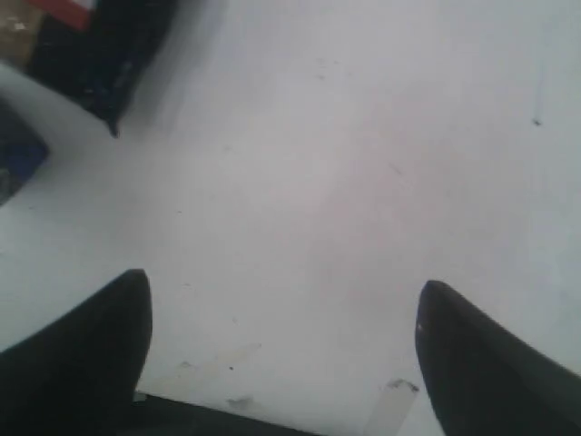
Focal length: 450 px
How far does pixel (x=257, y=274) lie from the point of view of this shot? I'd say 0.239m.
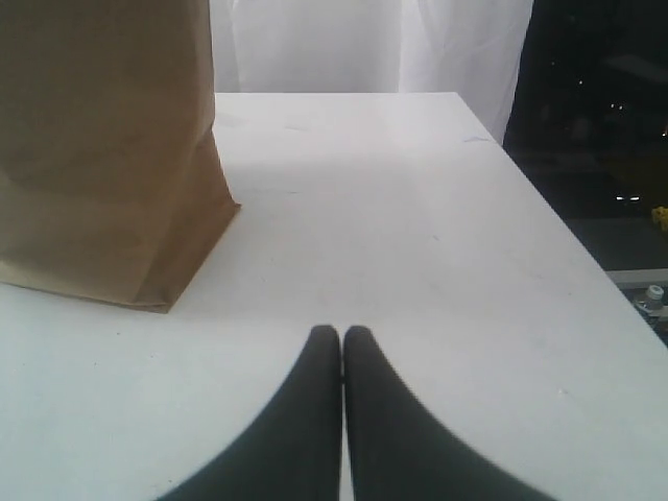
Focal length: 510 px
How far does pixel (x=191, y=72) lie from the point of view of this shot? I'd say 0.274m.
